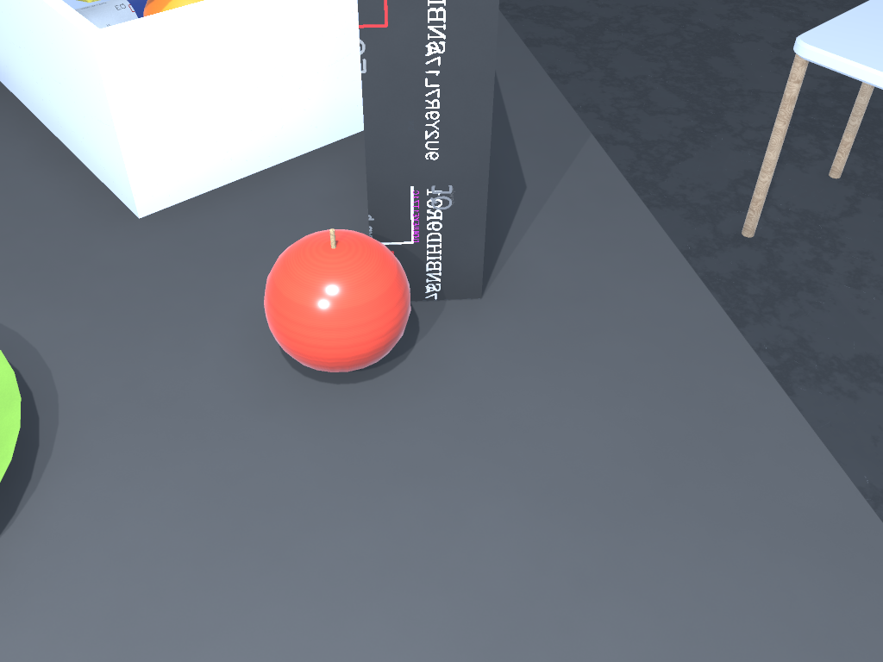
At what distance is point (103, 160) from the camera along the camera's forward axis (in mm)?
565

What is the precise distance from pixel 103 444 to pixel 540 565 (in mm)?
216

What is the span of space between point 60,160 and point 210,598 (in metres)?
0.379

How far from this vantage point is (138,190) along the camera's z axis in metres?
0.549

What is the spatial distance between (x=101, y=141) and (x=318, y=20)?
16.0 centimetres

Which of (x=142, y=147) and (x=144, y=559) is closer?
(x=144, y=559)

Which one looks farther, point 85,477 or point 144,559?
point 85,477

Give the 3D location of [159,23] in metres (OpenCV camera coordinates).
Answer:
(-0.162, -0.176, 0.500)

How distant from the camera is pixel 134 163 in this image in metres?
0.537

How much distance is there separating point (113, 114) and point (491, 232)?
0.237 metres

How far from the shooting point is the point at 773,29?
2.834 m

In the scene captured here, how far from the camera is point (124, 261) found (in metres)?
0.527

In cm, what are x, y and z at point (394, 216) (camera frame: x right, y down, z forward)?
(-2.5, -6.1, 46.2)

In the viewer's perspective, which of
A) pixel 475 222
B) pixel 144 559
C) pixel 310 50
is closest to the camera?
pixel 144 559

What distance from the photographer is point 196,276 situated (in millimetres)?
518

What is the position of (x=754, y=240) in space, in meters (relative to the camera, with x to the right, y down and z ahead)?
(0.709, -0.205, 1.979)

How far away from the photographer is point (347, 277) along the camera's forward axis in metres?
0.416

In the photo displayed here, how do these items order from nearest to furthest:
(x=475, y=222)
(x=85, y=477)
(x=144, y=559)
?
(x=144, y=559) → (x=85, y=477) → (x=475, y=222)

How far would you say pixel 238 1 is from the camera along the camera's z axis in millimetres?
525

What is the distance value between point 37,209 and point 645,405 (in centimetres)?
40.3

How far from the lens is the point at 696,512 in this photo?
0.397 metres

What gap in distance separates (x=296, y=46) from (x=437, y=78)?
0.195 m
